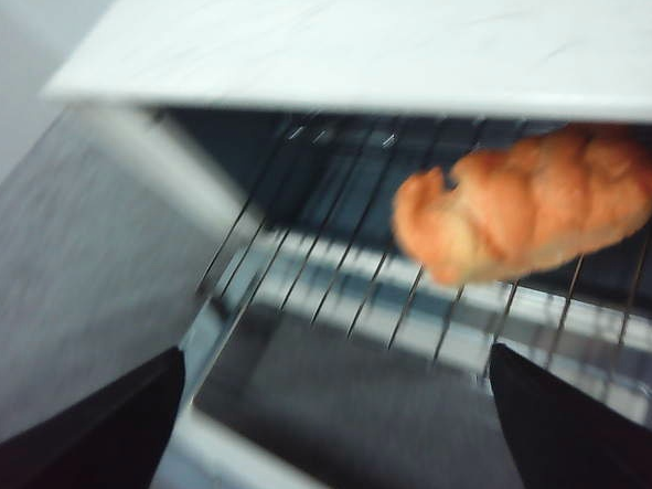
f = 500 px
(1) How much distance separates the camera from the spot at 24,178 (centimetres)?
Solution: 64.3cm
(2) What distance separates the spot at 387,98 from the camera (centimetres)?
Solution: 14.5cm
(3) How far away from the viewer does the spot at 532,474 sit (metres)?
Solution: 0.100m
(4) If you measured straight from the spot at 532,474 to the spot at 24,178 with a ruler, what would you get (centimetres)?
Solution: 70.1cm
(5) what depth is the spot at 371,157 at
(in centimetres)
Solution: 37.3cm
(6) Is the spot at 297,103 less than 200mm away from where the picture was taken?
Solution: Yes
